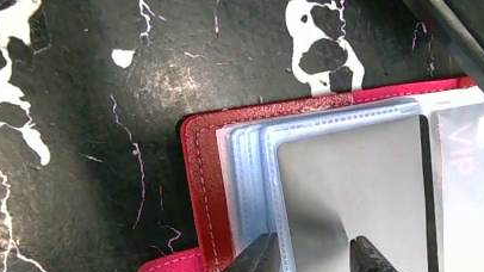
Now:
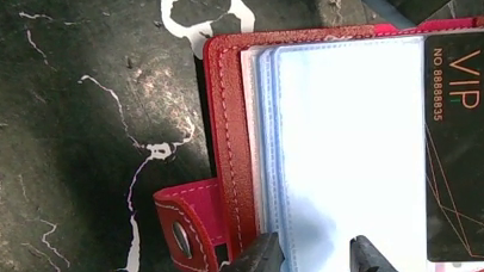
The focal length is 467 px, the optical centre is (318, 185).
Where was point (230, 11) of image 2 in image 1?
[346, 64]
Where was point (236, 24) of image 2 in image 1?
[349, 75]
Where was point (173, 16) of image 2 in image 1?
[301, 64]
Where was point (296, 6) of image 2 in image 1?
[398, 64]
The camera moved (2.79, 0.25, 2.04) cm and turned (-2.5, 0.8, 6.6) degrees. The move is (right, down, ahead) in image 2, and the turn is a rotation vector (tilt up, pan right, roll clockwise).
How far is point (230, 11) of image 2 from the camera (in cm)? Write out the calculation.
Match in image 1: (346, 64)
Lens distortion: small
With the camera's turn undone = (346, 64) rotated by (2.5, -0.8, -6.6) degrees = (324, 40)
Shift in x = 324 - 230 = 94 px
Pixels from centre = 324 - 318 = 6 px
Depth = (focal length * move right - pixels from centre * move ahead) / shift = (467 * 2.79 - 6 * 2.04) / 94 = (1302.93 - 12.24) / 94 = 1290.69 / 94 = 13.7 cm
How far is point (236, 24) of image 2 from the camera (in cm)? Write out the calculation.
Match in image 1: (349, 75)
Lens distortion: small
With the camera's turn undone = (349, 75) rotated by (2.5, -0.8, -6.6) degrees = (329, 51)
Shift in x = 329 - 236 = 93 px
Pixels from centre = 329 - 318 = 11 px
Depth = (focal length * move right - pixels from centre * move ahead) / shift = (467 * 2.79 - 11 * 2.04) / 93 = (1302.93 - 22.44) / 93 = 1280.49 / 93 = 13.8 cm
